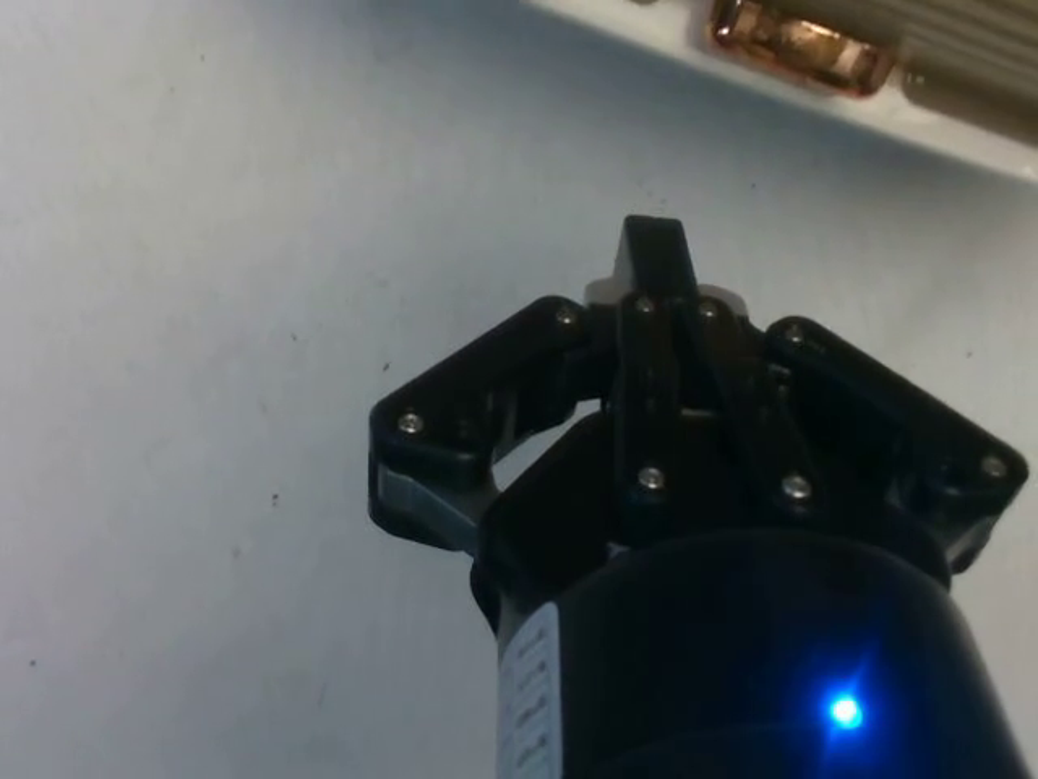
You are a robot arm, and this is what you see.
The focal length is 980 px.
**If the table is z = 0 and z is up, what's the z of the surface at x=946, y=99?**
Roughly 14.9 cm.

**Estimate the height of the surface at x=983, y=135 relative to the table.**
Roughly 14.2 cm.

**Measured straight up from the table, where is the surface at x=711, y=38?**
Roughly 14.0 cm.

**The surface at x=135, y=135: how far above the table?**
Roughly 0.0 cm.

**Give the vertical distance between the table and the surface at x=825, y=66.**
Roughly 14.7 cm.

